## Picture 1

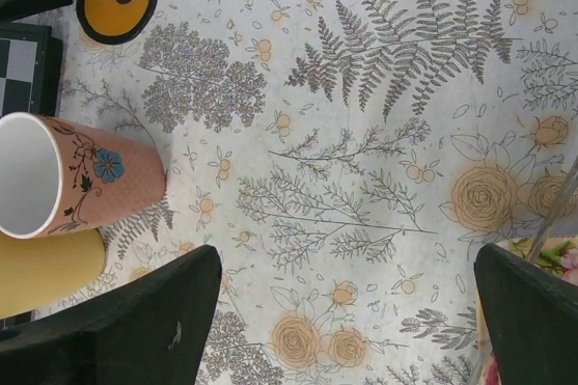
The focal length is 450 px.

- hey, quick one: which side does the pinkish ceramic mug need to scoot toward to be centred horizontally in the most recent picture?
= right
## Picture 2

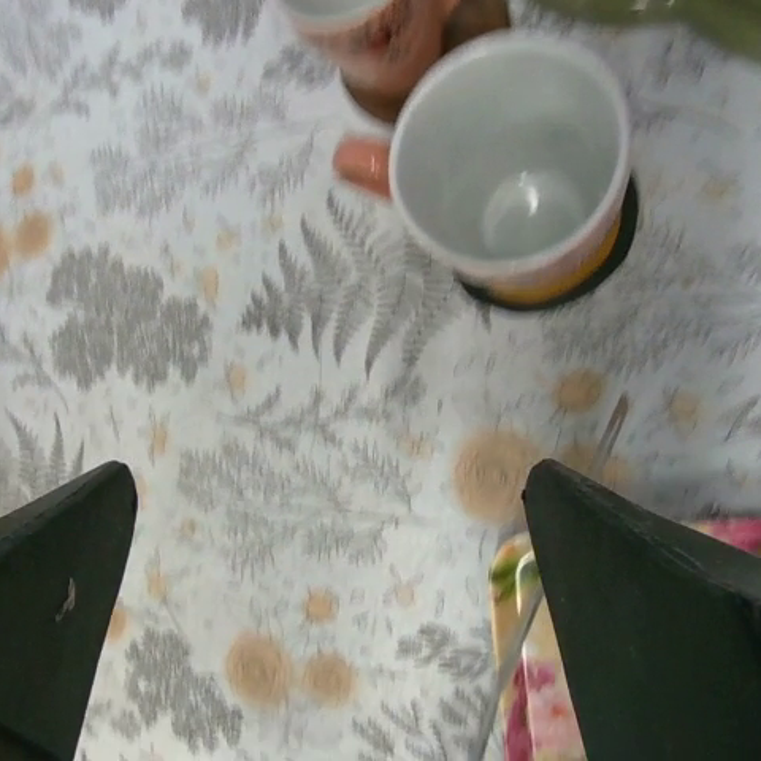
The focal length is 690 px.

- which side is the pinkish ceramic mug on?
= right
